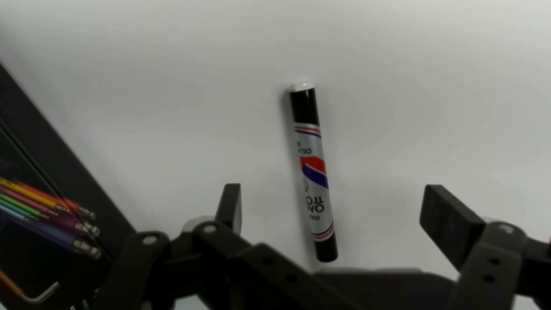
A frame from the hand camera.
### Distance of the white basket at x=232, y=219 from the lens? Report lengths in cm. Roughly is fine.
no white basket in this image

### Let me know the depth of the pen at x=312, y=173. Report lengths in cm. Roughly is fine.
21cm

